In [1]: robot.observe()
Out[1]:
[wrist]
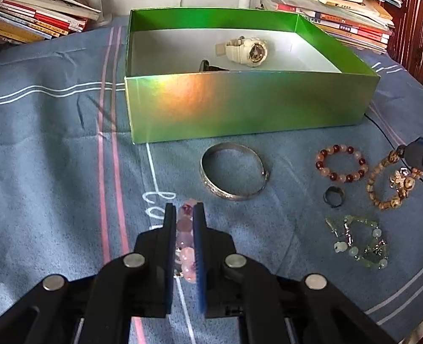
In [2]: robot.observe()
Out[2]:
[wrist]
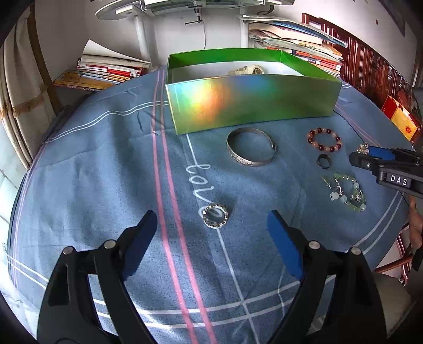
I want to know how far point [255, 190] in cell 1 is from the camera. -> Somewhere near 22.0cm.
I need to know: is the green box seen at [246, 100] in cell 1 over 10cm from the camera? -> Yes
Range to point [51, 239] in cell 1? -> Approximately 16.6cm.
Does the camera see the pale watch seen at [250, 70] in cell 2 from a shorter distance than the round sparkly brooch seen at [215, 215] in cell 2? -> No
